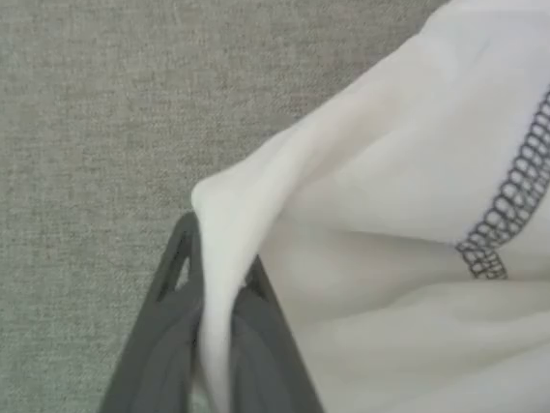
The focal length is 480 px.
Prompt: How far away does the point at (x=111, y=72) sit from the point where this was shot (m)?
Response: 0.136m

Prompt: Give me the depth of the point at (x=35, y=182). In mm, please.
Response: 130mm

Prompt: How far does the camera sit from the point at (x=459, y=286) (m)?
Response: 0.109m

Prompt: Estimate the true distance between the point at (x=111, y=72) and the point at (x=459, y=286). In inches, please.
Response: 4.3in

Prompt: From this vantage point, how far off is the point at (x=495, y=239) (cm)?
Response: 9.8cm

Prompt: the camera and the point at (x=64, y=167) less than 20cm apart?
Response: yep

